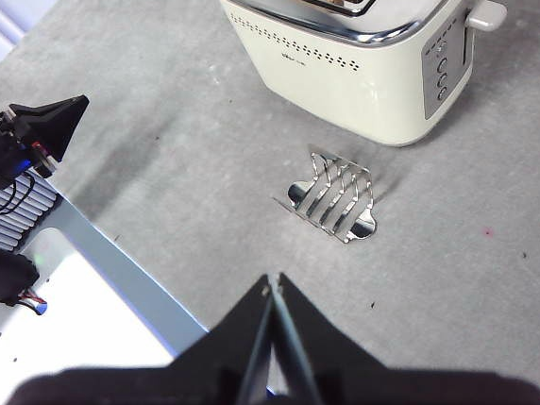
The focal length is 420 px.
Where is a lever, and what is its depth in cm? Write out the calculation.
Position in the image: (485, 16)
Opposite edges: (471, 11), (502, 21)
Apparent size = √((502 − 471)² + (21 − 11)²) = 33 px
Actual size ≈ 2.7 cm
Distance = focal length × actual size ÷ apparent size = 420 × 2.7 ÷ 33 = 34.4 cm
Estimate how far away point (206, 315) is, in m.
0.482
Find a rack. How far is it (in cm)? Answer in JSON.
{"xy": [334, 199], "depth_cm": 48.7}
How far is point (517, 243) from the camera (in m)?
0.405
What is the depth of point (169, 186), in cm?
57.8
